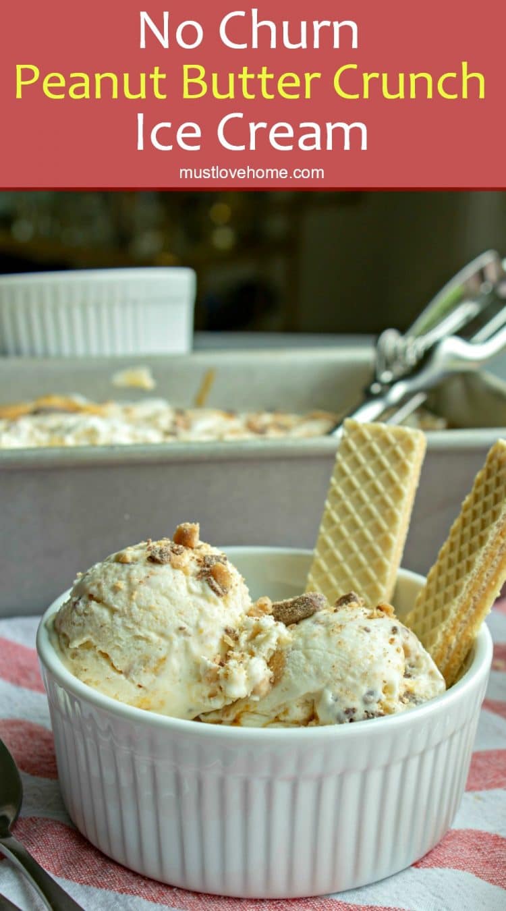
The waffle cookie stick at x=368, y=511 and the point at x=249, y=476: distance?
=> The distance is about 7.3 cm.
The white ceramic ramekin at x=263, y=777 vs the waffle cookie stick at x=368, y=511, which is nearer the lens?
=> The white ceramic ramekin.
In terms of distance to the camera, which is greater: the scoop of vanilla ice cream at x=341, y=669 or the point at x=249, y=476?
=> The point at x=249, y=476, I'd say.
I'd like the distance from the camera to the point at x=45, y=501.
=> It's 41.4 cm away.
